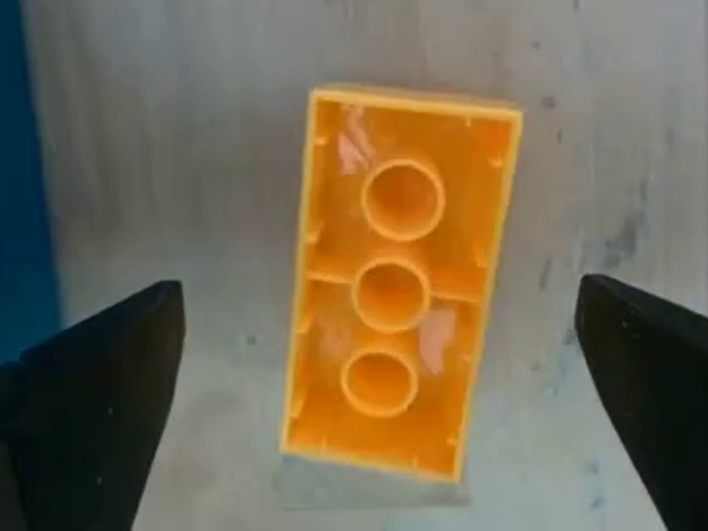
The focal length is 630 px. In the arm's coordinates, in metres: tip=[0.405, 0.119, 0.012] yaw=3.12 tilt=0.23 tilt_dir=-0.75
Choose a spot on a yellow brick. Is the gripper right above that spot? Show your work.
Yellow brick: pixel (396, 309)
Spot straight below the gripper: (377, 298)
Gap right in the picture: about 0.004 m
Gap up in the picture: about 0.001 m
Picture right, in the arm's axes = (cos(yaw), sin(yaw)) = (cos(3.12), sin(3.12)) = (-1.000, 0.022)
Picture up, in the arm's axes = (-sin(yaw), cos(yaw)) = (-0.022, -1.000)
Move = gap right * picture right + gap up * picture up = 0.004 * (-1.000, 0.022) + 0.001 * (-0.022, -1.000) = (-0.004, -0.001) m
Goal = tip + move = (0.405, 0.119) + (-0.004, -0.001) = (0.401, 0.118) m
Distance to move = sqrt((-0.004)^2 + (-0.001)^2) = 0.004 m
Lined up (within 0.02 m)? 0.004 < 0.02, so yes
